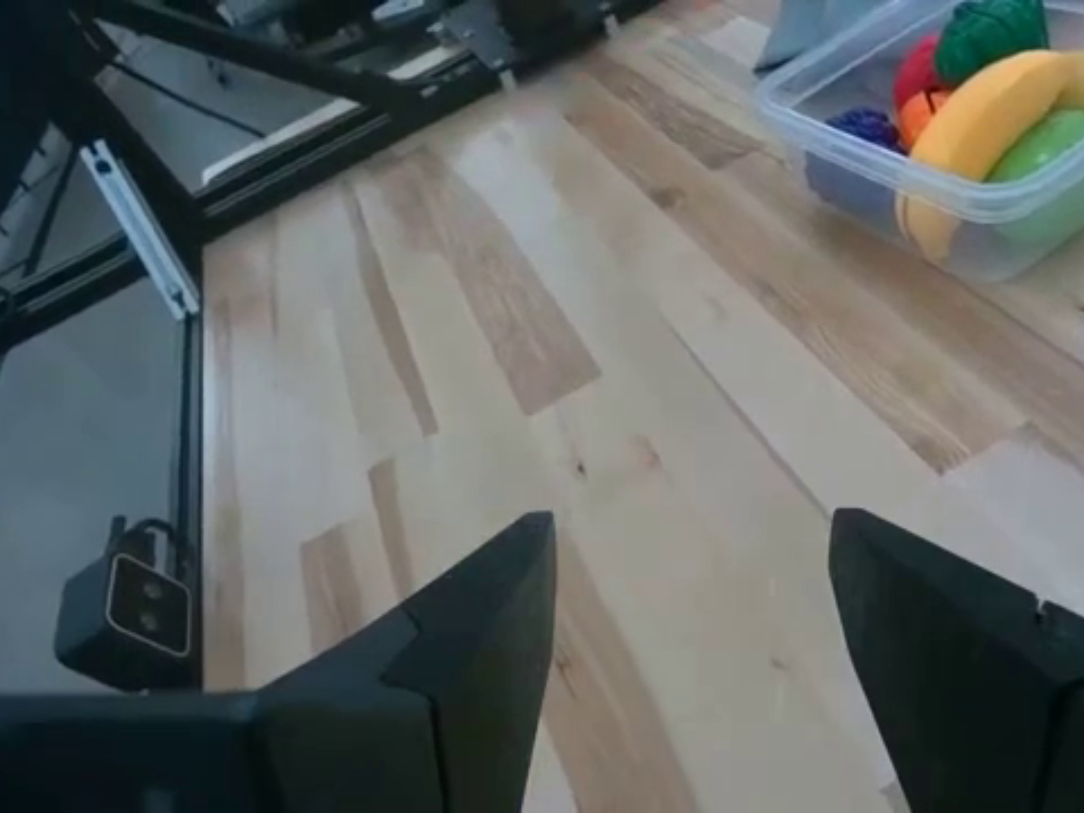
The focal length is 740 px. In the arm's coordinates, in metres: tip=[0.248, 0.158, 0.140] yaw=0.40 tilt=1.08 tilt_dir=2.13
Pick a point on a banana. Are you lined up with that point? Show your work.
Banana: pixel (1033, 82)
Spot straight below the gripper: (808, 792)
Gap right in the picture ≈ 0.141 m
Gap up in the picture ≈ 0.253 m
Picture right, in the arm's axes = (cos(yaw), sin(yaw)) = (cos(0.40), sin(0.40)) = (0.921, 0.389)
Picture up, in the arm's axes = (-sin(yaw), cos(yaw)) = (-0.389, 0.921)
Move = gap right * picture right + gap up * picture up = 0.141 * (0.921, 0.389) + 0.253 * (-0.389, 0.921) = (0.031, 0.288) m
New position = tip + move = (0.248, 0.158) + (0.031, 0.288) = (0.279, 0.446) m
Distance to move = sqrt(0.031^2 + 0.288^2) = 0.290 m
Lined up (within 0.02 m)? 0.290 >= 0.02, so no
